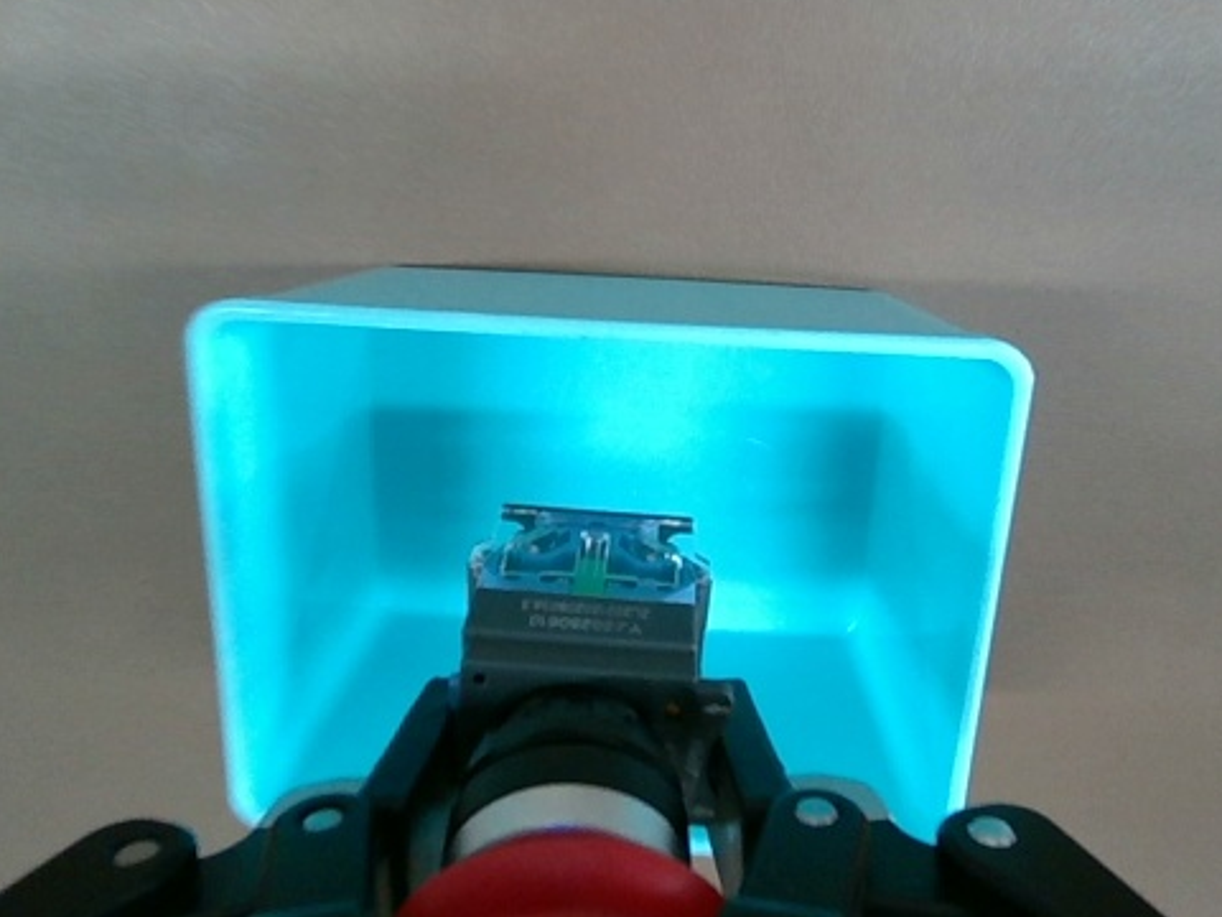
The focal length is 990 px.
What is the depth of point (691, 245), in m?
0.234
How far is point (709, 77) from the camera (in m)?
0.223
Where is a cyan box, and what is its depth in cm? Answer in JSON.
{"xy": [950, 582], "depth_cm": 19.4}
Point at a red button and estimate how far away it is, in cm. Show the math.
Pixel: (556, 897)
Edges: (413, 894), (719, 894)
Apparent span = 719 - 413 = 306 px
Actual span ≈ 3.1 cm
Depth = focal length × actual span / apparent span = 990 × 3.1 / 306 = 10.0 cm
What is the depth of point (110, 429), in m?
0.250
